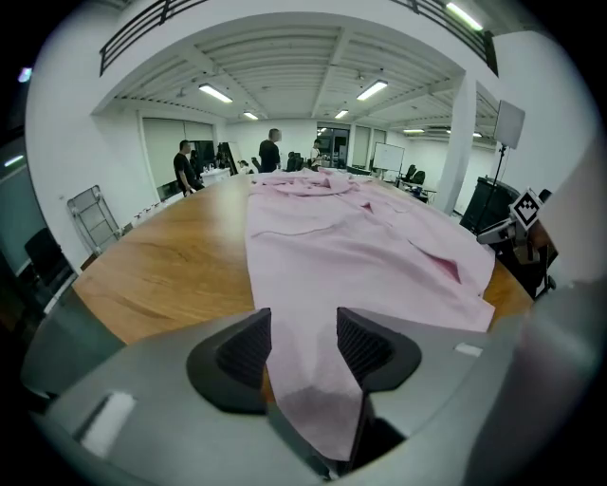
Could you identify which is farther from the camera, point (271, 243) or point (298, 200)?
point (298, 200)

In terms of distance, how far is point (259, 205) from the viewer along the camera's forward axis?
31.6 centimetres

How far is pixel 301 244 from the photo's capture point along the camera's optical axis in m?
0.189

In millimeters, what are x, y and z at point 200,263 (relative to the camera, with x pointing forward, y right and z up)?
(170, -136, -31)

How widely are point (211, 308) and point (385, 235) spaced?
253mm

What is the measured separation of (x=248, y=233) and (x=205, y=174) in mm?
4556

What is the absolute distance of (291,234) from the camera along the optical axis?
0.682ft

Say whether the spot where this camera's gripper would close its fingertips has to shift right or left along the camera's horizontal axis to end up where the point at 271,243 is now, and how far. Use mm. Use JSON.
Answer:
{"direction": "left", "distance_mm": 48}

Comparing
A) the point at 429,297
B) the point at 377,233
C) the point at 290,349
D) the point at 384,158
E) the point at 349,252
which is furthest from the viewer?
the point at 384,158

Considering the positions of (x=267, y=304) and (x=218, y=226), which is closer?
(x=267, y=304)

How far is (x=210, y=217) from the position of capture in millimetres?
293

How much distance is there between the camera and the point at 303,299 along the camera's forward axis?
0.399 feet

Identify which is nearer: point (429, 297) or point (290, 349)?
point (290, 349)

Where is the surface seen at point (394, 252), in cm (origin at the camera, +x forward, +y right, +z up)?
(17.4, 12.6, -1.6)

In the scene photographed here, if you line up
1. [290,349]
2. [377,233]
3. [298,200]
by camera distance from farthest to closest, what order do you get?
1. [298,200]
2. [377,233]
3. [290,349]

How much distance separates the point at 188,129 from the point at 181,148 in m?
2.722

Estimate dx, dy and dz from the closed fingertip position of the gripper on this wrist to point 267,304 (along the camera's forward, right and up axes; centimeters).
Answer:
(0.9, -3.7, -0.3)

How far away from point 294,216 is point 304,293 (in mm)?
164

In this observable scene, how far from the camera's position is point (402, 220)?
10.86 inches

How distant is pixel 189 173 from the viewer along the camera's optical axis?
213.2 cm

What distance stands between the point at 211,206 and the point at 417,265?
0.468m

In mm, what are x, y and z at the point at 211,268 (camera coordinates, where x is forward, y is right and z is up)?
(163, -115, -36)

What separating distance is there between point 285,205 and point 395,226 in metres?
0.233

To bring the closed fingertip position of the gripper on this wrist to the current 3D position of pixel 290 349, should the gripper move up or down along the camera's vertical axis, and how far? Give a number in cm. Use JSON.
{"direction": "down", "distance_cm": 2.5}

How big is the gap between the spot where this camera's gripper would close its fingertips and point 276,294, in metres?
0.035

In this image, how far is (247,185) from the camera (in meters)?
0.560

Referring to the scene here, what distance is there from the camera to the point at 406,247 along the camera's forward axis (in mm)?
186
